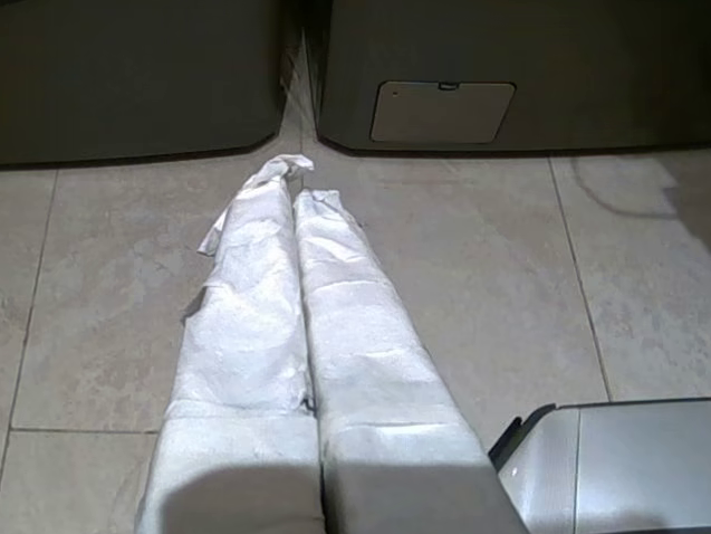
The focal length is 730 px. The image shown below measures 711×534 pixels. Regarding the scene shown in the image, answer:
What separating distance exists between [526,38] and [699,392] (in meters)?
0.444

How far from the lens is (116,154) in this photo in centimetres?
94.2

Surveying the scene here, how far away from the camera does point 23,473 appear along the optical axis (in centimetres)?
75.3

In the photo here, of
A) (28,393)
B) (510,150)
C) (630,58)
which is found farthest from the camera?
(510,150)

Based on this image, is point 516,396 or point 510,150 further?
point 510,150

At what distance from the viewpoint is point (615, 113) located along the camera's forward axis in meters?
0.983

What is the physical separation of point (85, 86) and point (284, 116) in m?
0.305

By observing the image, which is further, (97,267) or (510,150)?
(510,150)

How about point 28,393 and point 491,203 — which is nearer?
point 28,393

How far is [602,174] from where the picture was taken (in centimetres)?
104.8

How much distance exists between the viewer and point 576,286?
95.2cm

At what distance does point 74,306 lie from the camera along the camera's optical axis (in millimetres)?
858

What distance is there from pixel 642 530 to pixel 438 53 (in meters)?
0.535

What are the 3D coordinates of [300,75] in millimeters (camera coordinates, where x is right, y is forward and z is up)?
(-85, 1071, 286)

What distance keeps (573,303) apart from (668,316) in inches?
4.31

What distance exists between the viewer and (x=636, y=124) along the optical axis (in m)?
1.008

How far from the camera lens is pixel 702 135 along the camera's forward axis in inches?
41.60

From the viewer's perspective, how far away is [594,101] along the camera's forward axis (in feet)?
3.133

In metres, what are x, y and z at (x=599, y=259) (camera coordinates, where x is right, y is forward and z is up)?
(0.299, 0.977, 0.011)

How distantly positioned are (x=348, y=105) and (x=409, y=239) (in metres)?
0.189

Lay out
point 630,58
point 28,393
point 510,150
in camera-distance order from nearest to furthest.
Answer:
point 28,393 < point 630,58 < point 510,150

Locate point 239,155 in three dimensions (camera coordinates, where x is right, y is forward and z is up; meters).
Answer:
(-0.165, 1.000, 0.156)

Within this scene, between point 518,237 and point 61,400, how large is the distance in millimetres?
604
